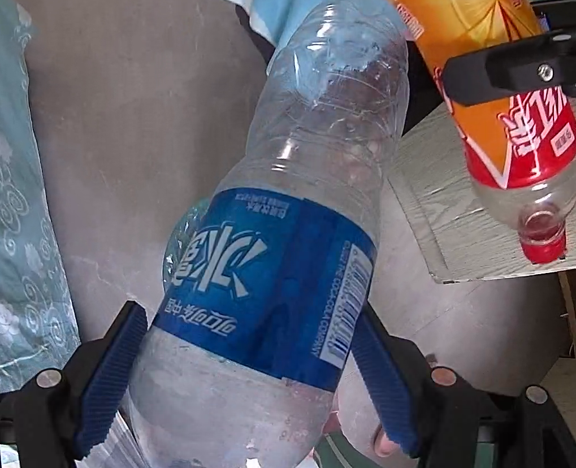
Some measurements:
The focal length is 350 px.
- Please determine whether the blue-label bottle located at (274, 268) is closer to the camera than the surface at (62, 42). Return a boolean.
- true
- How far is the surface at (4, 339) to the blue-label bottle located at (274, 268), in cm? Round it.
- ~37 cm
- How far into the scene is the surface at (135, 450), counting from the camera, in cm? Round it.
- ~47 cm
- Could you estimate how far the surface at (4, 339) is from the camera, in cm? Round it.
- ~27 cm
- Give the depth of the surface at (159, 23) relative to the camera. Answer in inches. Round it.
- ~29 in
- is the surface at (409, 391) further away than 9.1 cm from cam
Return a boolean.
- false
